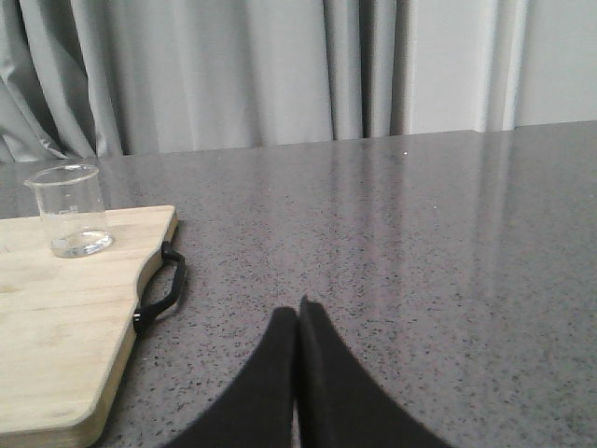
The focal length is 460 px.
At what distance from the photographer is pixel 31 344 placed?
0.25 m

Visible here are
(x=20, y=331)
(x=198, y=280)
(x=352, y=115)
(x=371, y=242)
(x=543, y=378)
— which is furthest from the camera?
(x=352, y=115)

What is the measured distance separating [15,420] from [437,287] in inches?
9.77

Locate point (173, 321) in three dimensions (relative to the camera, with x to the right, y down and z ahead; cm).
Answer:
(-8.3, 6.9, 29.5)

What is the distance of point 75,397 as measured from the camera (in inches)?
8.35

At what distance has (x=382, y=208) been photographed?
0.46 m

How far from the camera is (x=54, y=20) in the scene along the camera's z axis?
0.66 metres

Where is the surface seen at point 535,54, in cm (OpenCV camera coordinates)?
(37.8, -25.7, 74.6)

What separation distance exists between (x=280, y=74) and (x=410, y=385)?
1.958 feet

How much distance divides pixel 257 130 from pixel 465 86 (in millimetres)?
348

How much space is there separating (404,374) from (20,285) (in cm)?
26.2

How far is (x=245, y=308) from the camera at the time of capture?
305 mm

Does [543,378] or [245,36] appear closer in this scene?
[543,378]

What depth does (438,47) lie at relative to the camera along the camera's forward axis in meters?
0.73

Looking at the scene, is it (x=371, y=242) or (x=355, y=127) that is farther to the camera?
(x=355, y=127)

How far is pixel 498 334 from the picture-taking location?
10.30 inches

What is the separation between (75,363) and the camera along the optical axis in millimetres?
235
